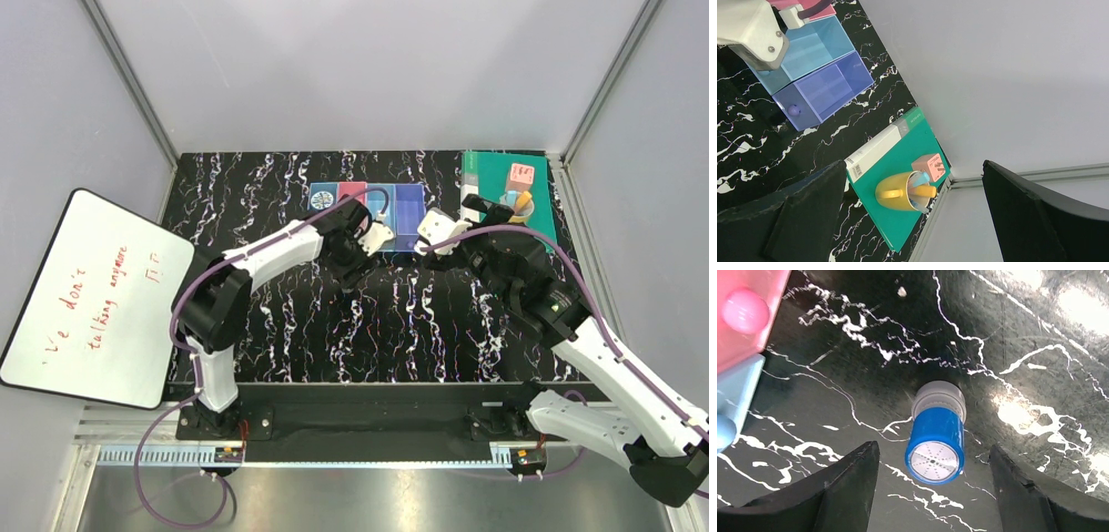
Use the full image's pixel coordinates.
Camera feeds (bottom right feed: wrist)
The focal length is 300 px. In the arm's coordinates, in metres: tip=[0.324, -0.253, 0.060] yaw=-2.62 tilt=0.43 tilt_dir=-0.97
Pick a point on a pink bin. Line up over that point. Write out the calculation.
Pink bin: pixel (733, 271)
Going straight down, the gripper lands at: (934, 449)
Error right in the image ≈ -0.081 m
Error up in the image ≈ 0.080 m
Image right, in the arm's axes = (cos(yaw), sin(yaw)) = (cos(-2.62), sin(-2.62)) = (-0.867, -0.498)
Image up, in the arm's axes = (-sin(yaw), cos(yaw)) = (0.498, -0.867)
Move = error right × image right + error up × image up = -0.081 × (-0.867, -0.498) + 0.080 × (0.498, -0.867) = (0.110, -0.029) m
Goal = tip + move = (0.324, -0.253) + (0.110, -0.029) = (0.434, -0.282) m
Length of the move = √(0.110² + (-0.029)²) = 0.114 m
Lined up already (within 0.02 m)? 0.114 ≥ 0.02, so no
